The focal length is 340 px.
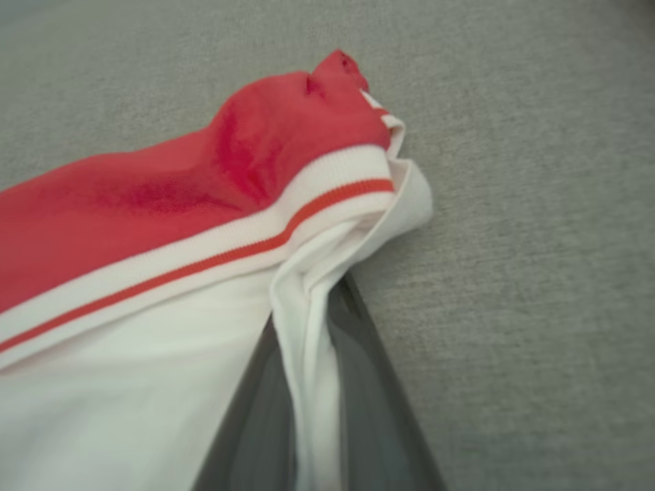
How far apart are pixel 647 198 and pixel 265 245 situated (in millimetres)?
107

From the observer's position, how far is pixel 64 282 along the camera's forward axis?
0.340 ft

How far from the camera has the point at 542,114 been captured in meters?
0.111

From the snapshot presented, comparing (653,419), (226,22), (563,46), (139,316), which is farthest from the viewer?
(226,22)

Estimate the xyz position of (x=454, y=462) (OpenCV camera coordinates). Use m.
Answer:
(0.028, 0.048, 0.075)

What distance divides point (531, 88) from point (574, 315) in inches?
3.03

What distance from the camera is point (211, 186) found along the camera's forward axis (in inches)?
4.24

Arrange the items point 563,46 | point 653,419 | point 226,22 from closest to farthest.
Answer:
point 653,419
point 563,46
point 226,22

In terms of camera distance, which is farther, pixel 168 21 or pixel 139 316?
pixel 168 21

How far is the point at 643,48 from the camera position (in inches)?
4.65

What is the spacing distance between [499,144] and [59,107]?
195mm

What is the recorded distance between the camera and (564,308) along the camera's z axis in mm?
85

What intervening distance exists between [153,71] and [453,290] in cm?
16.4

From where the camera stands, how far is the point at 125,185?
0.368 feet

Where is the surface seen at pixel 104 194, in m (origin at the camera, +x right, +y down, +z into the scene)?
(-0.079, -0.018, 0.113)

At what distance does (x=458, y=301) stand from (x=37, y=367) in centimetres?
12.9

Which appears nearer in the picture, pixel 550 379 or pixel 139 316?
pixel 550 379

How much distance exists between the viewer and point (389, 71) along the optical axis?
0.421 feet

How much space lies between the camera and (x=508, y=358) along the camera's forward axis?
82 millimetres

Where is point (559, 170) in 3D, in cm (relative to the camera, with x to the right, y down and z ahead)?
(6.7, -2.2, 10.1)

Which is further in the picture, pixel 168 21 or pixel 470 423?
pixel 168 21

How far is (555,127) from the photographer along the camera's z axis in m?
0.108

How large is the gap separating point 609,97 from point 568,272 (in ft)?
0.215
